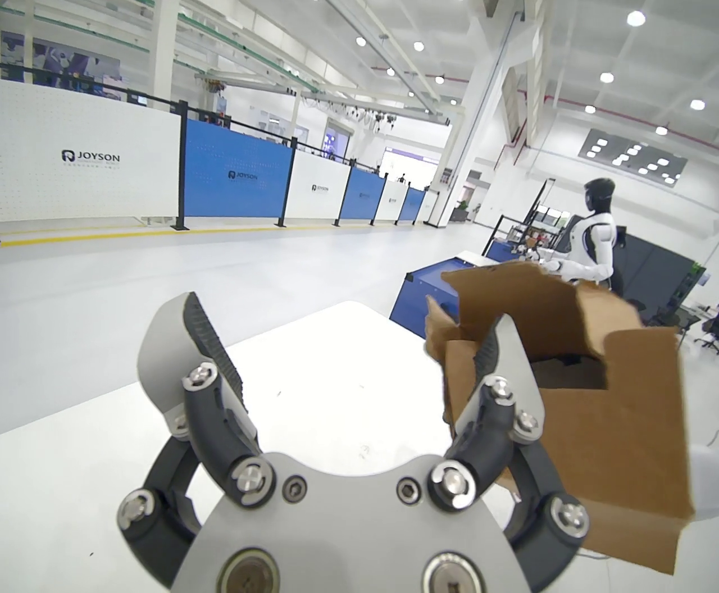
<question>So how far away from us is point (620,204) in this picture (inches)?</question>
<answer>231.5 in</answer>
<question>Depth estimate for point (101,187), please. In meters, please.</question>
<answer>2.000 m</answer>
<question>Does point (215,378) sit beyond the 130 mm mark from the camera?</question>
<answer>no</answer>
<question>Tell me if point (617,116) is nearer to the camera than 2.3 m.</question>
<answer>no</answer>
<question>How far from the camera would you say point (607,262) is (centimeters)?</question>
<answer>170.6 cm</answer>
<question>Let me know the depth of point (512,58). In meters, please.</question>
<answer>4.414 m</answer>
